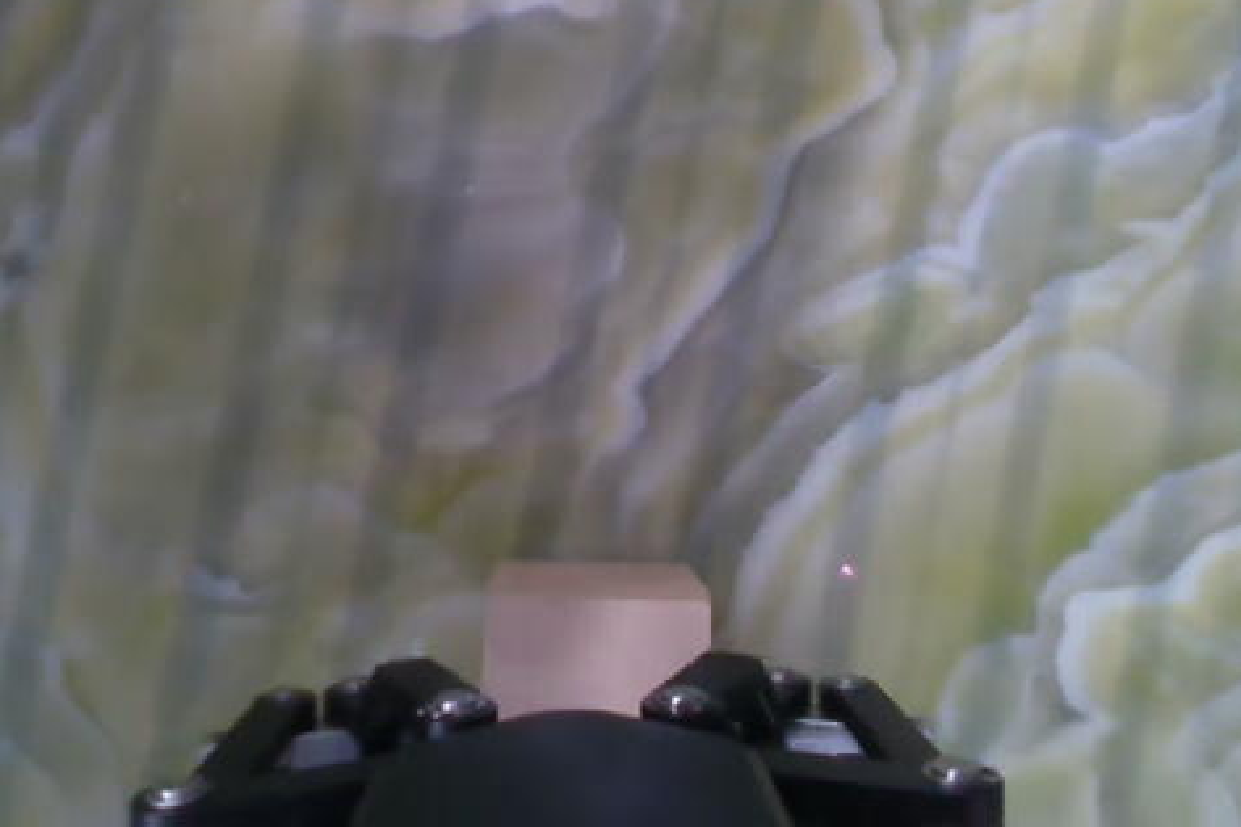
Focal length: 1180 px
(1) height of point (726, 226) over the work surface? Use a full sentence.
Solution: Relative to the work surface, the height of point (726, 226) is 0.0in.
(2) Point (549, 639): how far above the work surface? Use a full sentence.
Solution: Measured up from the work surface, point (549, 639) is at 1.9in.
